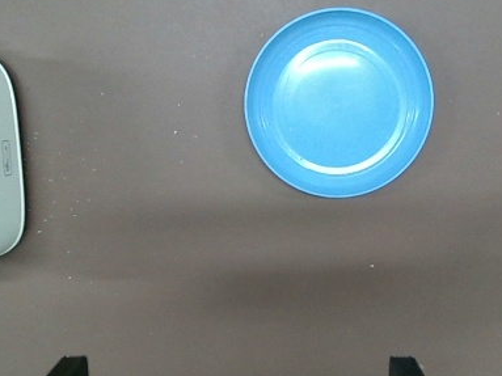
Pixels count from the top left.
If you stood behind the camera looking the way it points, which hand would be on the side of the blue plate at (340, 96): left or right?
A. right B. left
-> A.
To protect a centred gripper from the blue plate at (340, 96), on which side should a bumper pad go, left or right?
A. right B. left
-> A.
